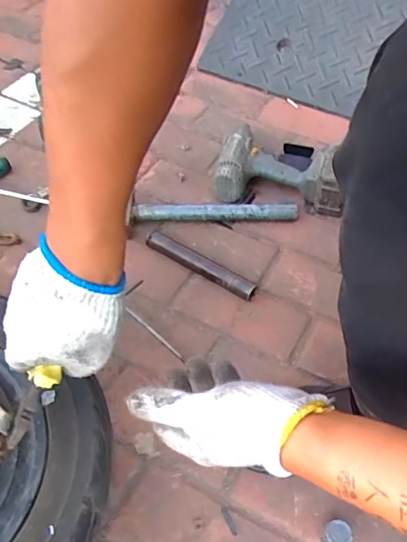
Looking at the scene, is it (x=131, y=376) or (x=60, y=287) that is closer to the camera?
(x=60, y=287)

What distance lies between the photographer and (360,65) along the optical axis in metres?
1.02

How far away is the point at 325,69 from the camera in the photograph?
103.9 centimetres

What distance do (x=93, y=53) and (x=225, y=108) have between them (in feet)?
2.52

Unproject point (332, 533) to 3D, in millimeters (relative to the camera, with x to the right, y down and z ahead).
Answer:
(138, 280, 472)

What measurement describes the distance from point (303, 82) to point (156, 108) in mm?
819

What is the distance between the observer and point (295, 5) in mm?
1086

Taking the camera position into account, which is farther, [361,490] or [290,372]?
[290,372]

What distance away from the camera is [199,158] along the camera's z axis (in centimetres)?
93.3

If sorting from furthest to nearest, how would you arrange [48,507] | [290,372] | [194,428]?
[290,372] > [48,507] > [194,428]

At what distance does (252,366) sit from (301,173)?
0.37 m

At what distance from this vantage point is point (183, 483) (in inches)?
21.59

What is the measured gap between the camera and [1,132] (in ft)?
3.35

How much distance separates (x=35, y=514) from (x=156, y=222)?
1.679 feet

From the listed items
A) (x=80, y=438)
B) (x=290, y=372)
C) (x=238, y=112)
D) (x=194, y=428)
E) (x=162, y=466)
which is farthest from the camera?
(x=238, y=112)

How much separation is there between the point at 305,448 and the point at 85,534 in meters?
0.22

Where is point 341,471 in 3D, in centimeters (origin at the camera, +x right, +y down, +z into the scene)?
(8.8, 12.9, 28.6)

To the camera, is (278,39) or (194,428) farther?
(278,39)

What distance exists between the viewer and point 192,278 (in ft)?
2.47

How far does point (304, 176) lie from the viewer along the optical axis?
32.66 inches

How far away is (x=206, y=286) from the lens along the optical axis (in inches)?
29.39

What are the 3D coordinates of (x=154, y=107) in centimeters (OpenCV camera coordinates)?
(-3.0, -10.1, 31.6)

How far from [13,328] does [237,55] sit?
89.3 centimetres
